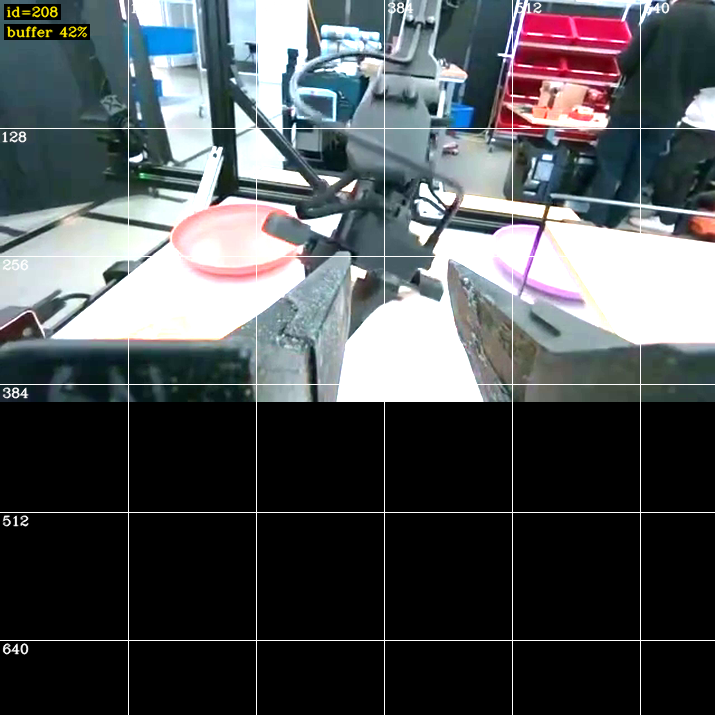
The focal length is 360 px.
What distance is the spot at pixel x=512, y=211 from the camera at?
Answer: 74.1 cm.
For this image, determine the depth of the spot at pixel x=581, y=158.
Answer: 249.0 cm.
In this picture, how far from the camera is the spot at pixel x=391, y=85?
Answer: 27.4 cm.
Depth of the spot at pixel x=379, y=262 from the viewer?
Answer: 28.2 cm.
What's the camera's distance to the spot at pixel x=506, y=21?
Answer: 336.7 cm.
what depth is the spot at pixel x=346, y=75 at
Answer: 250.5 cm.
